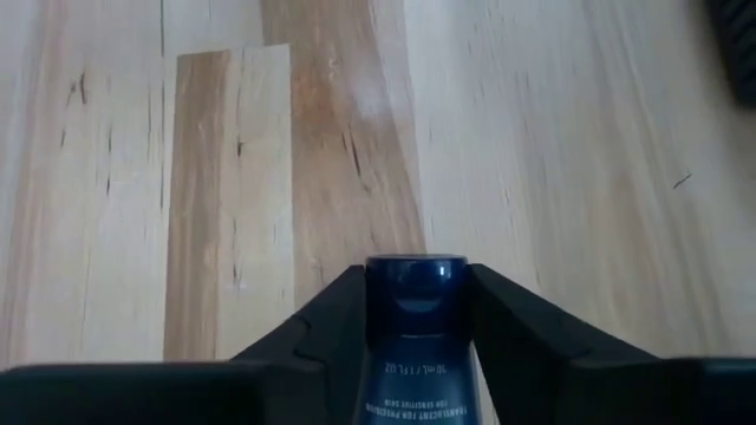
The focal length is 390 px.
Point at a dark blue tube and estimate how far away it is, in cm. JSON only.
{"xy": [418, 383], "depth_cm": 8.8}
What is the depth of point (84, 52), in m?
0.14
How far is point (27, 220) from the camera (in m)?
0.13
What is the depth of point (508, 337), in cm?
7.8
